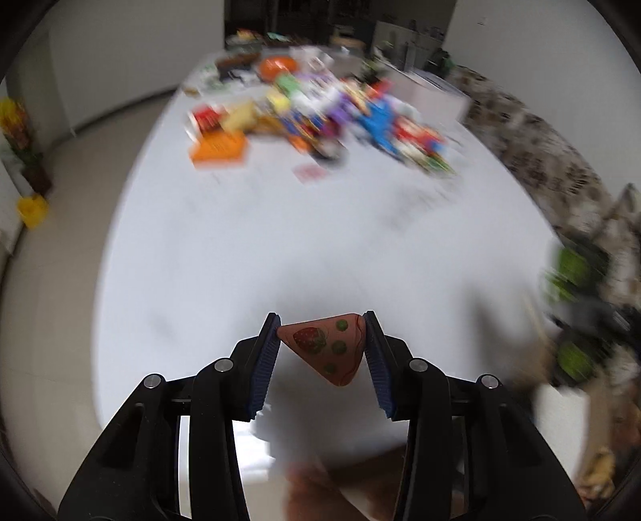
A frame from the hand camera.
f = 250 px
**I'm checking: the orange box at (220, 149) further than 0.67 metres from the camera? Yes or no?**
No

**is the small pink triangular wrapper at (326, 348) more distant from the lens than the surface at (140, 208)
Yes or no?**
No

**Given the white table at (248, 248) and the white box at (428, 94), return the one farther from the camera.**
white box

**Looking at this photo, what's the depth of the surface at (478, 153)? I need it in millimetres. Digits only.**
481

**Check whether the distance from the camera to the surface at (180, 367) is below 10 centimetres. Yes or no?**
No

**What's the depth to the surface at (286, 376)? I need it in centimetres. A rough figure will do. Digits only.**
20

